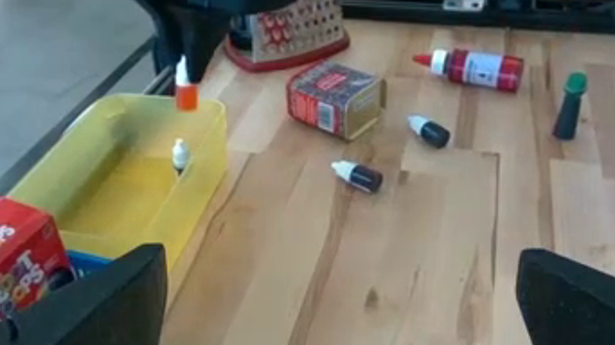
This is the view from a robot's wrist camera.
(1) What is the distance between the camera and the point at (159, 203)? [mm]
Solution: I'd estimate 463 mm.
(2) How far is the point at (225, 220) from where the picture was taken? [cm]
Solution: Its depth is about 44 cm.
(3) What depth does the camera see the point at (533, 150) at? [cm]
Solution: Around 47 cm.
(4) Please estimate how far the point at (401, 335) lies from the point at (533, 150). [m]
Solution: I get 0.20 m.
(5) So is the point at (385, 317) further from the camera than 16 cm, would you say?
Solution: Yes
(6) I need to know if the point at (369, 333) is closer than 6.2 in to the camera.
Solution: No
